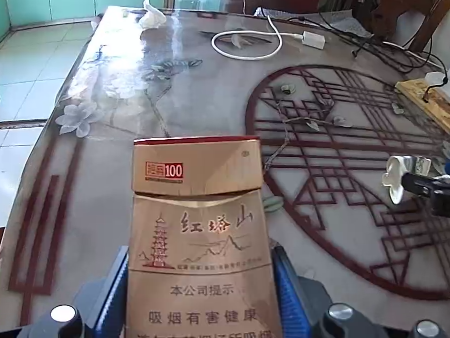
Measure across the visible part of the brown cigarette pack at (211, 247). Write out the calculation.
Real span ~ 5.1 cm
Edge pixels: (129, 250), (268, 246)
Span in pixels = sqrt((268 - 129)**2 + (250 - 246)**2) = 139 px
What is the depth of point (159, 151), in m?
0.126
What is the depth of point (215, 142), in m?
0.129
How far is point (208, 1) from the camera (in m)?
1.059
